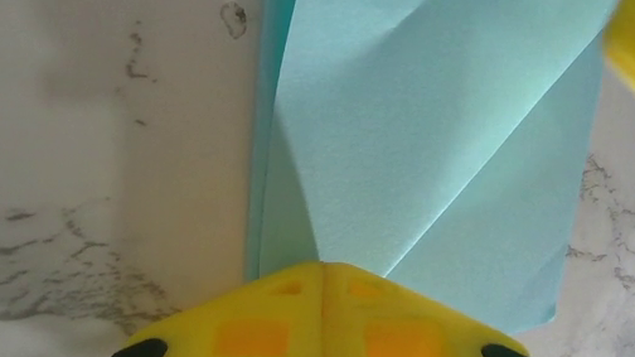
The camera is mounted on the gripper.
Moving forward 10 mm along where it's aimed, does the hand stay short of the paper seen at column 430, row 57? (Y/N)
Y
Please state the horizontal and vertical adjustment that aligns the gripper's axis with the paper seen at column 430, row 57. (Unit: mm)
20 mm to the right; 40 mm up
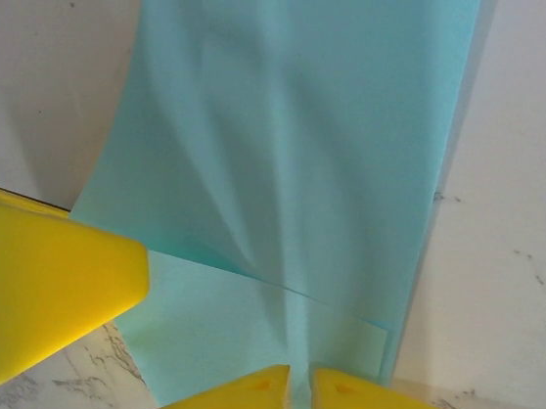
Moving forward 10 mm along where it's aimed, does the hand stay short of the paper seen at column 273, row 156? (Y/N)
Y
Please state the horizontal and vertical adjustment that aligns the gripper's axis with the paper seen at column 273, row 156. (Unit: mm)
8 mm to the left; 50 mm up
